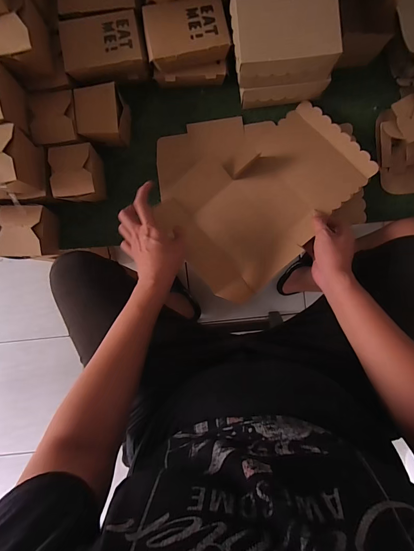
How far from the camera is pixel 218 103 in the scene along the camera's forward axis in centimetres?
66.3

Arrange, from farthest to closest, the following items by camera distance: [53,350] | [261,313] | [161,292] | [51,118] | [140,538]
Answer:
[53,350] > [261,313] > [51,118] > [161,292] > [140,538]

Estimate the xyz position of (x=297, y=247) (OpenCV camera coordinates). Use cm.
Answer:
(17.7, -5.7, 58.0)

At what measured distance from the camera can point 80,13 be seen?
55.2 centimetres

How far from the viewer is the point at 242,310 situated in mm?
1054

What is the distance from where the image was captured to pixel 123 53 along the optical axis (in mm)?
546

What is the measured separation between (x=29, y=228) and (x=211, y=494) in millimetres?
535

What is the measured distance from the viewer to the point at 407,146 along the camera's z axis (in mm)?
607

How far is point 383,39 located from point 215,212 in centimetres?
46.6

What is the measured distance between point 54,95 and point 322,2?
1.663 feet

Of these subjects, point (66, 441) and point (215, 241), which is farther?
point (215, 241)

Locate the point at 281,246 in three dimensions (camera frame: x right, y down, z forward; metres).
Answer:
(0.150, -0.059, 0.598)

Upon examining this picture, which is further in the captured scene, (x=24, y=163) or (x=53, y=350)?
(x=53, y=350)

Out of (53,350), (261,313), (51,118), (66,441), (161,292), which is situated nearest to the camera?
(66,441)

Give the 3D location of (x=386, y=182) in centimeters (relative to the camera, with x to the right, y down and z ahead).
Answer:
(38.6, -20.0, 62.6)

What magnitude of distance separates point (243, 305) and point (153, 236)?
0.622 meters

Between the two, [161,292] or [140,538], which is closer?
[140,538]

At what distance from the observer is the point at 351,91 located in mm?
624

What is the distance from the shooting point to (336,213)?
1.916 feet

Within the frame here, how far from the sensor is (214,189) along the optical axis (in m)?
0.629

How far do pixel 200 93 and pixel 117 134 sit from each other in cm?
21.3

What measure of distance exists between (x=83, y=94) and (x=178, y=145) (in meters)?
0.199

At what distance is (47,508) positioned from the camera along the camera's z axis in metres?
0.272
